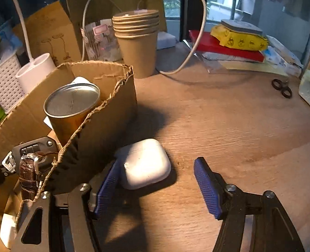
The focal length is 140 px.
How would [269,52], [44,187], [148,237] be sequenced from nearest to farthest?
[44,187], [148,237], [269,52]

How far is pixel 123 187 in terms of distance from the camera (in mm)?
123

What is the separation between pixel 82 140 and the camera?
0.096 meters

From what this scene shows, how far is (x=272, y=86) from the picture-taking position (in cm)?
21.7

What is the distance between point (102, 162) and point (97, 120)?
5.3cm

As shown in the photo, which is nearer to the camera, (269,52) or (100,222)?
(100,222)

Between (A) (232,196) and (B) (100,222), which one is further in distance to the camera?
(B) (100,222)

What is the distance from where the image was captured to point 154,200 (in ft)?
0.407

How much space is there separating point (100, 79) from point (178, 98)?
11.4 cm

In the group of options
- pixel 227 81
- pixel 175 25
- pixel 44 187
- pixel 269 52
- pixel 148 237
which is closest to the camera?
pixel 44 187

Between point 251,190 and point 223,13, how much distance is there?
243.6cm

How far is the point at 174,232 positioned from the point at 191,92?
0.624 feet

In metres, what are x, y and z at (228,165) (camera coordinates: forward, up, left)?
(0.138, -0.044, -0.081)

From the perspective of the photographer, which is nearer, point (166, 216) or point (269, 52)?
point (166, 216)

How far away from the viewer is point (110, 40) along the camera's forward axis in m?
0.196

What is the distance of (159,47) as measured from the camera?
0.311m

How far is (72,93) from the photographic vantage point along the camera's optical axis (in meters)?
0.112

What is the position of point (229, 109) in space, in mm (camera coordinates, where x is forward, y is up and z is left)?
(187, 24, -109)

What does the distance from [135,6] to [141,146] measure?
1.091ft

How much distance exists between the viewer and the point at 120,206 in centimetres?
12.0

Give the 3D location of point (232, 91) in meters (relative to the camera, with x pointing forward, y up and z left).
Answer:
(0.210, 0.057, -0.130)

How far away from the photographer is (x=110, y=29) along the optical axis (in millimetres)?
183

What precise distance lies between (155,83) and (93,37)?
0.129m
